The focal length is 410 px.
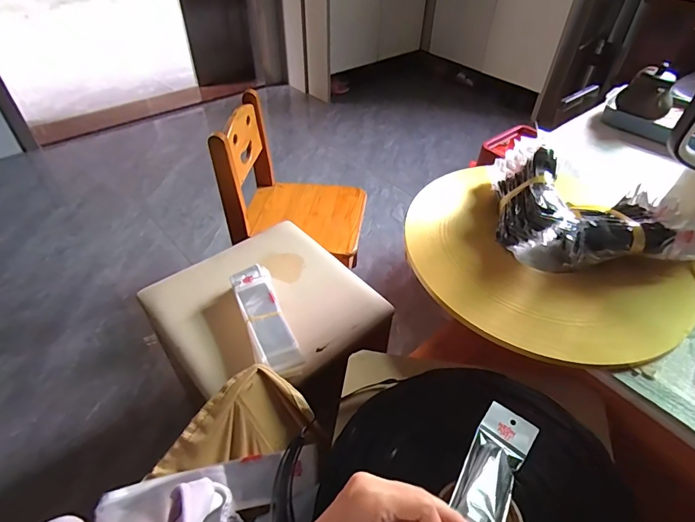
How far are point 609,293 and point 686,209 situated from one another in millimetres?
253

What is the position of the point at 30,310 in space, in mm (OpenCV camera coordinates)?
(-813, 128, 1102)

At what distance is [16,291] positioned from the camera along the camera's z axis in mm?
1166

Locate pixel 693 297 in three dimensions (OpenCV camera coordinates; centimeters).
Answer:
(43.1, 4.5, 49.3)

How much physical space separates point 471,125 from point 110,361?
1.829m

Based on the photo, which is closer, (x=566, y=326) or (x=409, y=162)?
(x=566, y=326)

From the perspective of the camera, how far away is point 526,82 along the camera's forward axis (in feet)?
6.932

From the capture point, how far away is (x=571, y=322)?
0.461 metres

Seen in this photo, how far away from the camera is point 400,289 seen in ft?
3.992

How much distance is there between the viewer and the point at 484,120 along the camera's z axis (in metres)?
2.115

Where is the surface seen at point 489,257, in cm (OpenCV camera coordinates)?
(19.1, -0.5, 54.3)

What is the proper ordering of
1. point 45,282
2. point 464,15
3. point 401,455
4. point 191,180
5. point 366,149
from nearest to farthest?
point 401,455 → point 45,282 → point 191,180 → point 366,149 → point 464,15

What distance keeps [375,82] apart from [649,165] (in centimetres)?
182.8

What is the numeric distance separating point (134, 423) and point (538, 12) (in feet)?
7.627

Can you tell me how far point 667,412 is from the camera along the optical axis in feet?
1.316

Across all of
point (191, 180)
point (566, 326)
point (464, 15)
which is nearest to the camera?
point (566, 326)

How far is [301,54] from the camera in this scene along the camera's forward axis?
222.5 cm

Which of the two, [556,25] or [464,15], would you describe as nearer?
[556,25]

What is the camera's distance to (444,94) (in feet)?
7.702

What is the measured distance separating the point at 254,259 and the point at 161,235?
2.441 ft

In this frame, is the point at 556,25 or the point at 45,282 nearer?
the point at 45,282

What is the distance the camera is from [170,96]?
91.89 inches

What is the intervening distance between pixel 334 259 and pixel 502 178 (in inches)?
14.37
